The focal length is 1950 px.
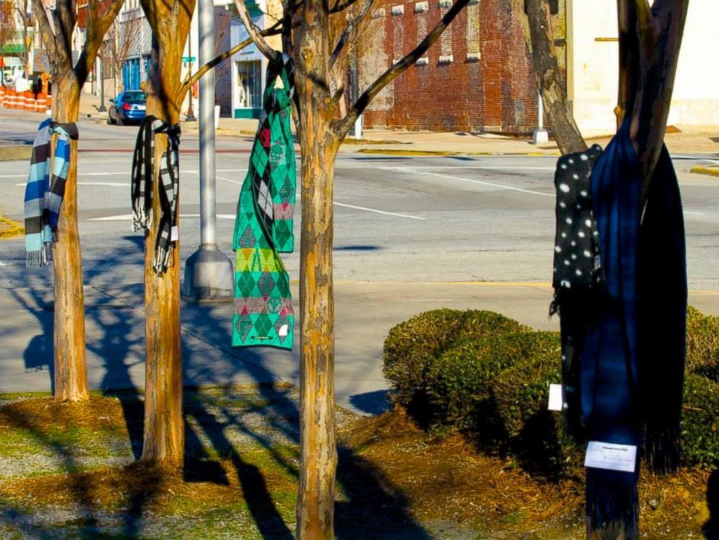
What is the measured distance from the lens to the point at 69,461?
1082 cm

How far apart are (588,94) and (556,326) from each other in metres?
46.5

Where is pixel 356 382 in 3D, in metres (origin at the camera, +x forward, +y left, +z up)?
(14.31, 0.02, -0.82)

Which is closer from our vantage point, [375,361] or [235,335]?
[235,335]

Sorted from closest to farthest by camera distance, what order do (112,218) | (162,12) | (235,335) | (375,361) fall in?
1. (235,335)
2. (162,12)
3. (375,361)
4. (112,218)

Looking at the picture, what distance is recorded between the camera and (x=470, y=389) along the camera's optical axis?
10.5m

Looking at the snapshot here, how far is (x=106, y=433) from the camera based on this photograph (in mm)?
11801

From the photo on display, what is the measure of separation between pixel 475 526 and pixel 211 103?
11.0m

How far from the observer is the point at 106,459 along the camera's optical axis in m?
10.9

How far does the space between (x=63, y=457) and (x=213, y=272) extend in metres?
8.89

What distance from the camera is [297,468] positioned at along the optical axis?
10679mm

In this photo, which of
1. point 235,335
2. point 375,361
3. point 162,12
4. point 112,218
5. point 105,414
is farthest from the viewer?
point 112,218

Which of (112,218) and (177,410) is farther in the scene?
(112,218)

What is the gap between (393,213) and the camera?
108ft

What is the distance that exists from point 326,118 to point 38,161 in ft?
16.2

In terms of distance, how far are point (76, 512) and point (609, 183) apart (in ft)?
14.3

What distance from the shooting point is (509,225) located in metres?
30.1

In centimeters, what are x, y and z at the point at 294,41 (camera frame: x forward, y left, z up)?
(833, 28, 98)

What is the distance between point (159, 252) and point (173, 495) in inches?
50.8

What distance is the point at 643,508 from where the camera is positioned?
29.3 feet

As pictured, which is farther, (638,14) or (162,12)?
(162,12)

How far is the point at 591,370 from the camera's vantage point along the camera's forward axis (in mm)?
6043

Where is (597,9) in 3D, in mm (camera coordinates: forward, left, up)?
(62501, -7643, 8364)
